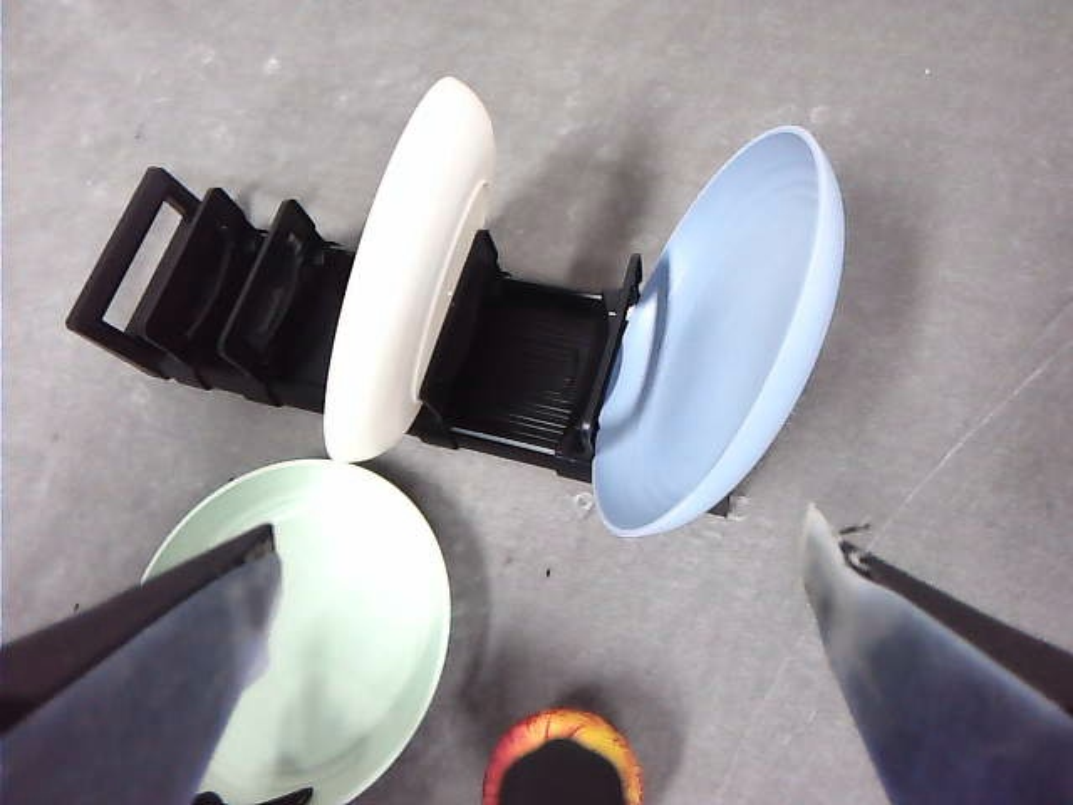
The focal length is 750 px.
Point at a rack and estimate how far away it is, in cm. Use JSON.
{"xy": [203, 277], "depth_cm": 46.3}
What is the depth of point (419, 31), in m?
0.591
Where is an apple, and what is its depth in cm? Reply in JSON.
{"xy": [562, 745], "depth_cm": 33.6}
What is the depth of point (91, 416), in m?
0.521
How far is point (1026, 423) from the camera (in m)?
0.400
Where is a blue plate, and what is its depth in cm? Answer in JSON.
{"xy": [730, 336], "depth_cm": 36.0}
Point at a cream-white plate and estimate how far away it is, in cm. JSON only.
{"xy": [411, 270], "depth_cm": 29.9}
